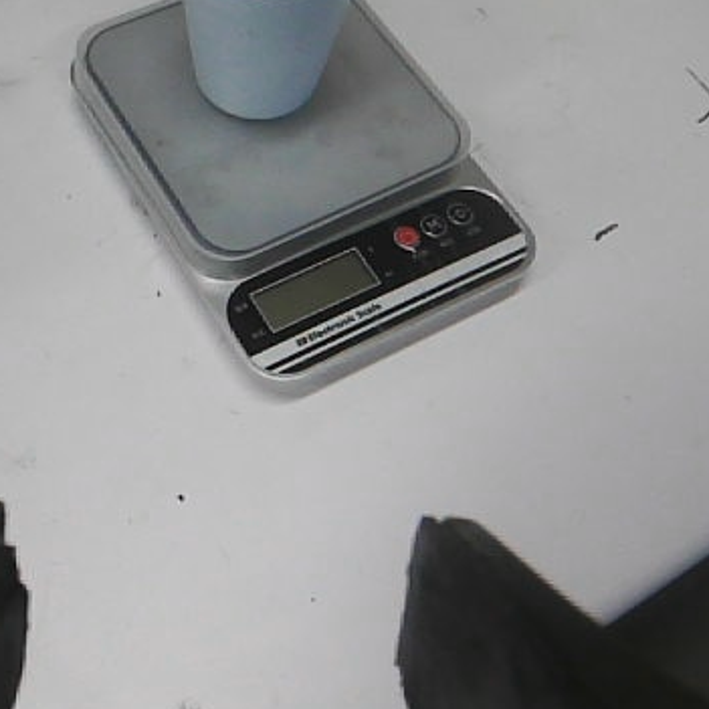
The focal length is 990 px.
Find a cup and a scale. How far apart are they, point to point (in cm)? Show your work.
Cup: at (251, 17), depth ≈ 37.5 cm
Scale: at (336, 229), depth ≈ 43.0 cm
Gap in the image plane ≈ 8.2 cm
Depth gap = 43.0 − 37.5 = 5.5 cm
Distance = √(gap in the image plane² + depth gap²) = √(8.2² + 5.5²) = 9.9 cm
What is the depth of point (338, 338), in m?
0.412
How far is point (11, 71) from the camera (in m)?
0.501
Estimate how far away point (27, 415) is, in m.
0.411
